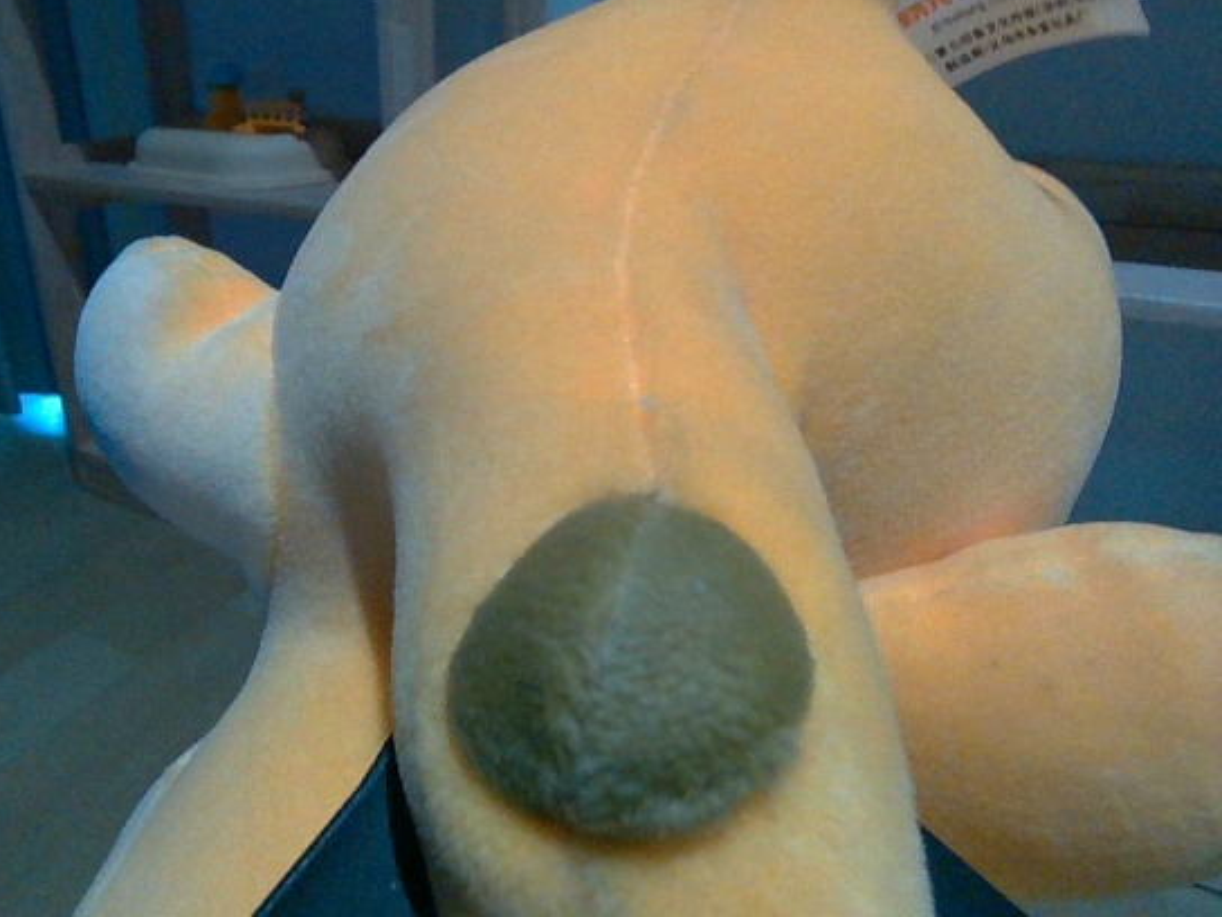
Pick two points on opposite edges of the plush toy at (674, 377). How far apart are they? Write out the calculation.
True span ≈ 14.6 cm
Edge pixels: (99, 377), (1117, 377)
Span in the image = 1117 − 99 = 1018 px
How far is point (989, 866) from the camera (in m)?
0.093
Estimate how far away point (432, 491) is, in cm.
7.4
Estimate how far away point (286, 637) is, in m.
0.107
